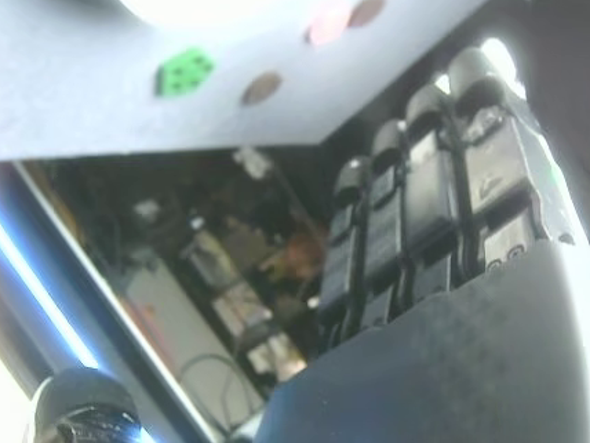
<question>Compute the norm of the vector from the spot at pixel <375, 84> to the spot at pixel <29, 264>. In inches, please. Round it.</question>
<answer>24 inches</answer>
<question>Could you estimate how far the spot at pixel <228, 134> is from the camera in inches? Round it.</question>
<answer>23 inches</answer>
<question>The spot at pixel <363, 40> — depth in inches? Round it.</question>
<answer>24 inches</answer>
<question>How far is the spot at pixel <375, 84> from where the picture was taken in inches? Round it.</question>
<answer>32 inches</answer>
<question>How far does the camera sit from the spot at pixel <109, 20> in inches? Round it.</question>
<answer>12 inches</answer>
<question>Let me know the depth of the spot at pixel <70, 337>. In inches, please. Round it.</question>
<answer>19 inches</answer>
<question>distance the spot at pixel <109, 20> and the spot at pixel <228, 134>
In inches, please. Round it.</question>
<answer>12 inches</answer>
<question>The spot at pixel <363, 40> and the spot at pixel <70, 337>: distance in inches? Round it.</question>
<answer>19 inches</answer>
